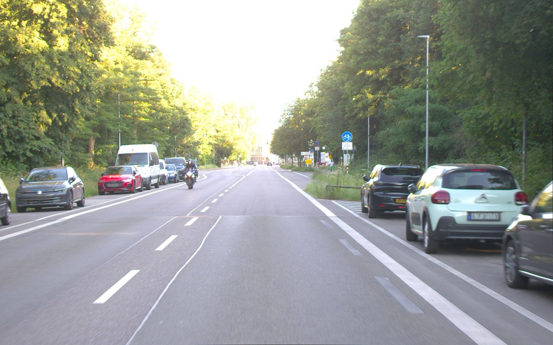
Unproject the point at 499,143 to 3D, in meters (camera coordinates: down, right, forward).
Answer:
(-1.21, 10.79, 47.31)

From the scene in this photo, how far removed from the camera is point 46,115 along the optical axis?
55689mm

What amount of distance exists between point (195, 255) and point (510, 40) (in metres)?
14.3

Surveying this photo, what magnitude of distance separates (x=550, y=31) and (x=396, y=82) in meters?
49.4

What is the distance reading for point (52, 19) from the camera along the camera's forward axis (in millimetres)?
55034

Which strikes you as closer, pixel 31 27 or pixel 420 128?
pixel 31 27

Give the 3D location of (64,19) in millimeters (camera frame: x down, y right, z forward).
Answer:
(-8266, -11646, 54719)

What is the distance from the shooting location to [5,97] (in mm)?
53564

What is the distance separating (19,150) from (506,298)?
49226mm

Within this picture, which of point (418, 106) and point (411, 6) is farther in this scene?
point (411, 6)

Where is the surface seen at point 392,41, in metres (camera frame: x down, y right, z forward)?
(-9.07, 8.42, 70.55)

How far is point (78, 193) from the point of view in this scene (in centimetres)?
3205

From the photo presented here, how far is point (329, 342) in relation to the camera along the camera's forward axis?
27.1ft

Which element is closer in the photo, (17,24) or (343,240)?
(343,240)

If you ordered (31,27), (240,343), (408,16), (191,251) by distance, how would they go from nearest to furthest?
(240,343)
(191,251)
(31,27)
(408,16)

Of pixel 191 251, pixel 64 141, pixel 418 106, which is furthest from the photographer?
pixel 418 106

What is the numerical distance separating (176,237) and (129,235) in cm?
155

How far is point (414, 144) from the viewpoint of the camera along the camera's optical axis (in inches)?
2853

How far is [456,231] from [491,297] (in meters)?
4.60

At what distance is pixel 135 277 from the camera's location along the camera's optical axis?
499 inches

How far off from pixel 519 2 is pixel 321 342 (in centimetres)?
1695

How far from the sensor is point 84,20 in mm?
59221

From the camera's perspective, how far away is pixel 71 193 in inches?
1256
